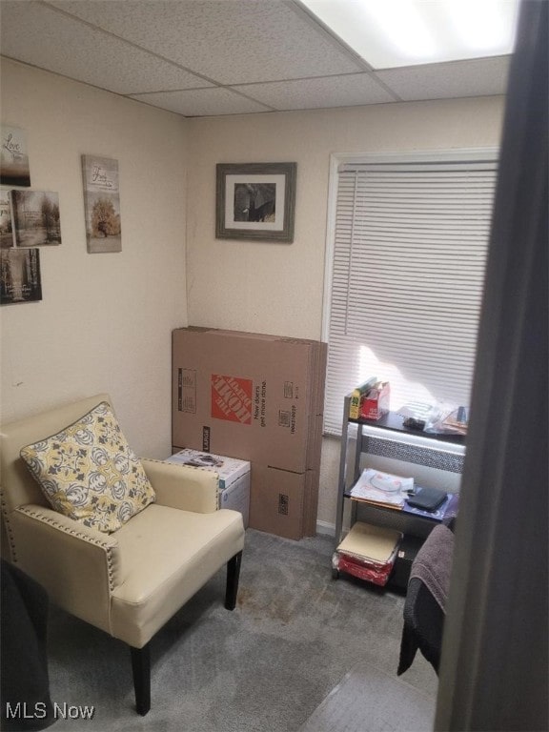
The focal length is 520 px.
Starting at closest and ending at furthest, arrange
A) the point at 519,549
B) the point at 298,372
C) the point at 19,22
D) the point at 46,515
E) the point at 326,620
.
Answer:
the point at 519,549 → the point at 19,22 → the point at 46,515 → the point at 326,620 → the point at 298,372

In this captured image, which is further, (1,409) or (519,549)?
(1,409)

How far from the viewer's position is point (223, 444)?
295 centimetres

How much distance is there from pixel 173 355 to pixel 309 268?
93cm

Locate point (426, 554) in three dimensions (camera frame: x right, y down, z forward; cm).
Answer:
(43, 54, 147)

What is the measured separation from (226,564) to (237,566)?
18 centimetres

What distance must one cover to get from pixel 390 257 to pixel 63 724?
232 cm

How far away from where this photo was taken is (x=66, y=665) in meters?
1.96

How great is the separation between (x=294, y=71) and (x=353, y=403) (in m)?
1.42

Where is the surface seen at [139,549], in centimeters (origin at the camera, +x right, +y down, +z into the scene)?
(-51, 70, 196)

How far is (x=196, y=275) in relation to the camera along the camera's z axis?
3031 mm

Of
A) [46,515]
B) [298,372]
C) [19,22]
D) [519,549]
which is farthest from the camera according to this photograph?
[298,372]

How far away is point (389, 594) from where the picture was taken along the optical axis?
2477 millimetres

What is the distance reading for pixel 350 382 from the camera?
2.79 metres

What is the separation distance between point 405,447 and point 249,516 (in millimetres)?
978

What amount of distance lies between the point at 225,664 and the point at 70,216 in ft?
6.46

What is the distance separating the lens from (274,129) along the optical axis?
105 inches

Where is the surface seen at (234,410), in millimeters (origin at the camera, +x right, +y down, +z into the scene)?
(-220, 247, 2877)

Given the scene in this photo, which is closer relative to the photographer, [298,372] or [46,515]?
[46,515]

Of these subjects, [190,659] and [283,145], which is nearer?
[190,659]

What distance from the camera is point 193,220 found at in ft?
9.77

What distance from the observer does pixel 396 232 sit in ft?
8.29

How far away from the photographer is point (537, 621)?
0.56m
